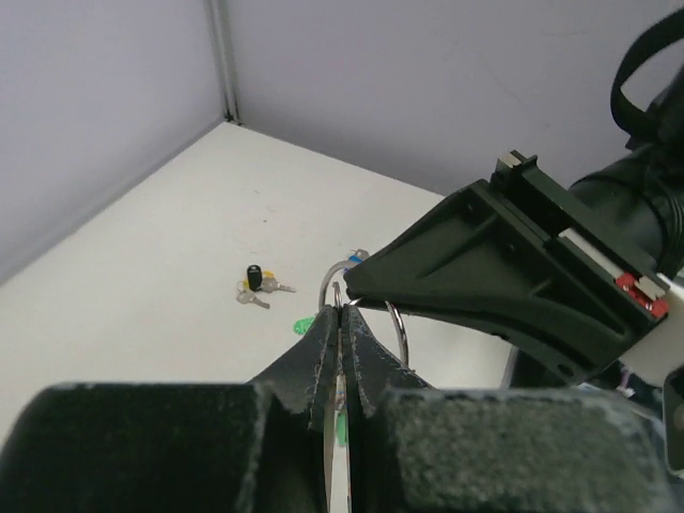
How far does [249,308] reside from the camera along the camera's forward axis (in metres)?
0.612

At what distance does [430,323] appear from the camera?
609mm

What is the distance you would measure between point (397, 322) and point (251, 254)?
50.3 cm

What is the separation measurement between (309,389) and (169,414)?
43 mm

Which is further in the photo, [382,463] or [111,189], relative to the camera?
[111,189]

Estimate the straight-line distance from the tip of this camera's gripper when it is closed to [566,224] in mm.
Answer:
110

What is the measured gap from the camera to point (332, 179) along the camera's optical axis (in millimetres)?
817

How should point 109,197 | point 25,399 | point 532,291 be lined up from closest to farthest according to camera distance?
point 532,291
point 25,399
point 109,197

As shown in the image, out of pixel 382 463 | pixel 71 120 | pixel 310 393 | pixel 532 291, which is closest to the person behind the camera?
pixel 382 463

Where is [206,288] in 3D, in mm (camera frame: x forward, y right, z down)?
(633, -205, 41)

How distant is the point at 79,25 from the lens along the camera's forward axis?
60.5 cm

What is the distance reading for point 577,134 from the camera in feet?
2.157

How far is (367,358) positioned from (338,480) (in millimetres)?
25

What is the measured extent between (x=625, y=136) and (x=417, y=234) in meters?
0.591

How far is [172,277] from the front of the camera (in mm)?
643

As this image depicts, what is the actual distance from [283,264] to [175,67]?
0.456 meters

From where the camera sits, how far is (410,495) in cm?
2.9

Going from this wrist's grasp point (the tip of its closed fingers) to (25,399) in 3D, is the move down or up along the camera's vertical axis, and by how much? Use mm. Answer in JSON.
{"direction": "down", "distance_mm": 153}

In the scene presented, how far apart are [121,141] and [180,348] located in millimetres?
420

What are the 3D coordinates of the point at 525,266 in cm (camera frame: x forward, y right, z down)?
(19.2, 8.4, 0.3)

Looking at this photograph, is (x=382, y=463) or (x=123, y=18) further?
(x=123, y=18)

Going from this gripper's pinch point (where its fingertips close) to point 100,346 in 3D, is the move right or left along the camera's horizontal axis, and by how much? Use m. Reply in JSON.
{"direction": "left", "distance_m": 0.327}

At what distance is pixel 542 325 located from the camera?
0.184 metres

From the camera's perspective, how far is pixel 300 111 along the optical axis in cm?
89.5

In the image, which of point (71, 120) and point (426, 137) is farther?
point (426, 137)

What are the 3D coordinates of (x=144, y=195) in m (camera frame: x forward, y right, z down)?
(0.763, -0.362, -0.121)

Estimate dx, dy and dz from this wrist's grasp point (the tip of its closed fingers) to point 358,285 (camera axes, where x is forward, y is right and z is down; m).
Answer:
(0.058, 0.008, -0.006)
